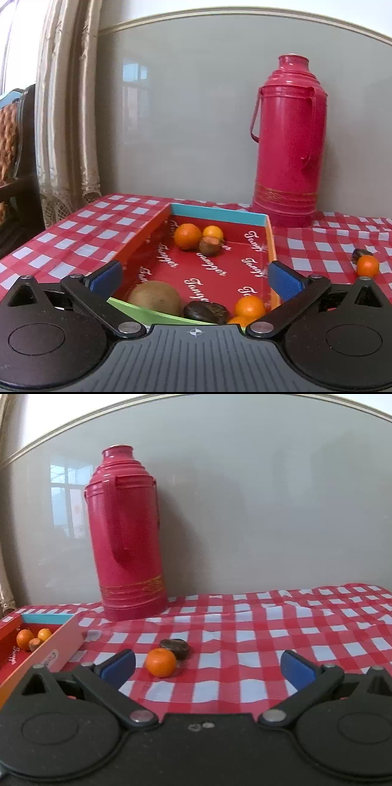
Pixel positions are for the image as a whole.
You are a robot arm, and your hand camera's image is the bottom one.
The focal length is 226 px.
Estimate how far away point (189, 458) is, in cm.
45.8
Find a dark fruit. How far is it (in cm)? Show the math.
Position in the image: (175, 648)
Edge pixels: (166, 639), (188, 656)
Span in the image = sqrt((188 - 166)^2 + (656 - 639)^2) = 28 px
Physical span ≈ 4.0 cm
Depth = focal length * physical span / span in the image = 226 * 4.0 / 28 = 32.3 cm
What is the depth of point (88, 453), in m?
0.452
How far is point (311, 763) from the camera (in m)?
0.037
